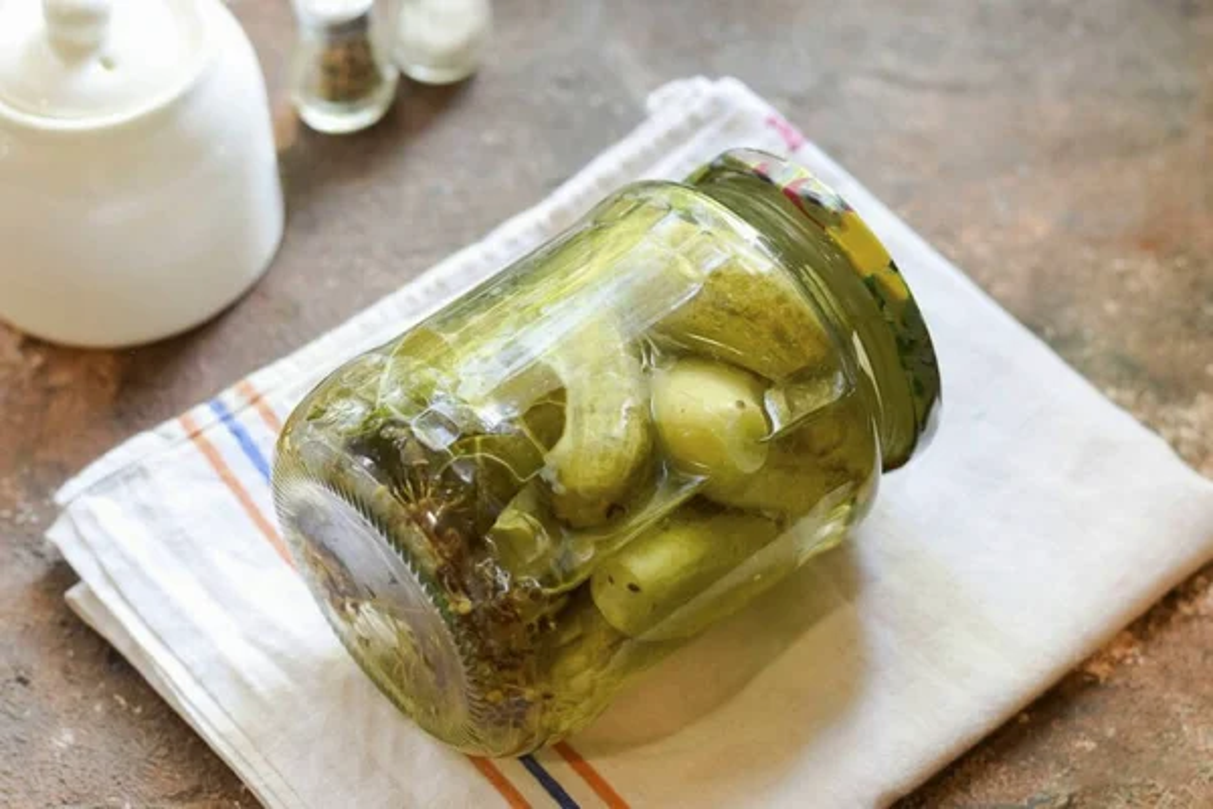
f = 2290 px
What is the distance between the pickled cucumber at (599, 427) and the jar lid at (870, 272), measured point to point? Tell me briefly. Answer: They're about 8.3 centimetres apart.
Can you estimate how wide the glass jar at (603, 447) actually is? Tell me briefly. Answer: Approximately 9.8 centimetres.
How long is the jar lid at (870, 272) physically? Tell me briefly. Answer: Best guess, 8.1 centimetres.
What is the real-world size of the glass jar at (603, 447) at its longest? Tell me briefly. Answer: Estimated 16.1 centimetres.
